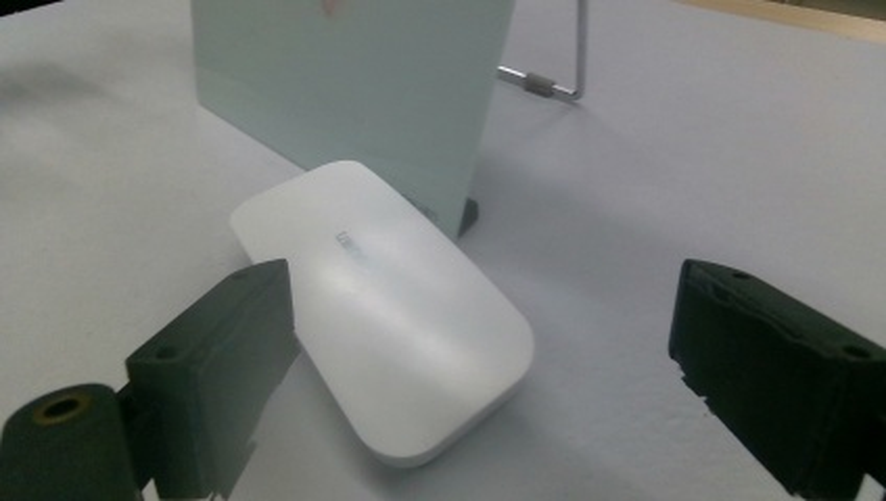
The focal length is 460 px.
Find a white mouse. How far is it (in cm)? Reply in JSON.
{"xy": [414, 332], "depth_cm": 14.4}
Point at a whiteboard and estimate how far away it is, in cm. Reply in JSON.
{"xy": [350, 78], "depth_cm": 19.9}
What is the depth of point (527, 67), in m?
0.31
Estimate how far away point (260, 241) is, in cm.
17.0
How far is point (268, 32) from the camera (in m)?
0.23
